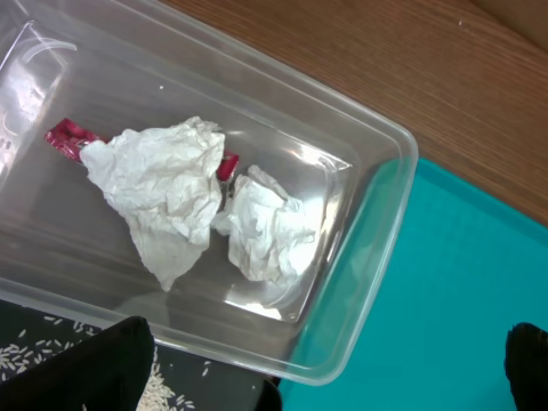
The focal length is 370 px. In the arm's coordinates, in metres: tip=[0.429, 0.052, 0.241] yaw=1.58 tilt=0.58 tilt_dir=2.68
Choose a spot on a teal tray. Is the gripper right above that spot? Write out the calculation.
Teal tray: pixel (485, 273)
Spot straight below the gripper: (252, 261)
Offset right in the picture ≈ 0.252 m
Offset up in the picture ≈ -0.020 m
Picture right, in the arm's axes = (cos(yaw), sin(yaw)) = (cos(1.58), sin(1.58)) = (-0.009, 1.000)
Picture up, in the arm's axes = (-sin(yaw), cos(yaw)) = (-1.000, -0.009)
Move = offset right × picture right + offset up × picture up = 0.252 × (-0.009, 1.000) + (-0.020) × (-1.000, -0.009) = (0.018, 0.252) m
Target = tip + move = (0.429, 0.052) + (0.018, 0.252) = (0.447, 0.304) m
Length of the move = √(0.018² + 0.252²) = 0.253 m
Lined up (within 0.02 m)? 0.253 ≥ 0.02, so no
